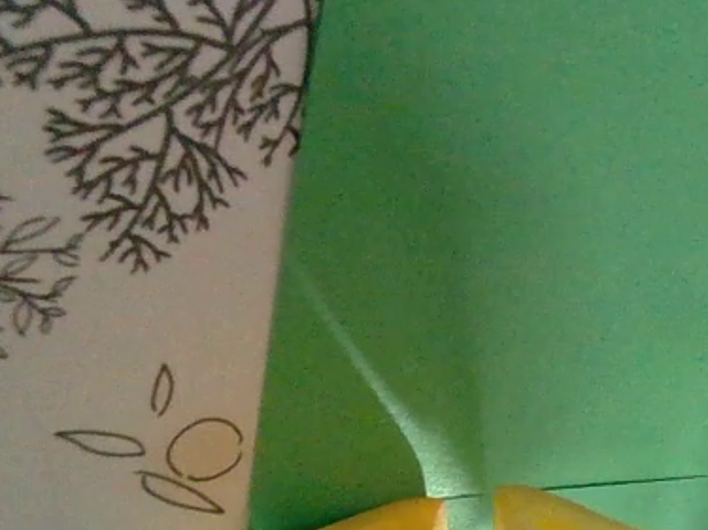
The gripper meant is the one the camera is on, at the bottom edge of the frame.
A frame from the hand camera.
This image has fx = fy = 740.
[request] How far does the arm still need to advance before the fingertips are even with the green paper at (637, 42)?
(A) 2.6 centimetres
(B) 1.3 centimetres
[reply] B
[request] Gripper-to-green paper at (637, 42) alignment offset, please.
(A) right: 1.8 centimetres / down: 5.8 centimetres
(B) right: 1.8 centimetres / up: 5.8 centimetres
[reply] B
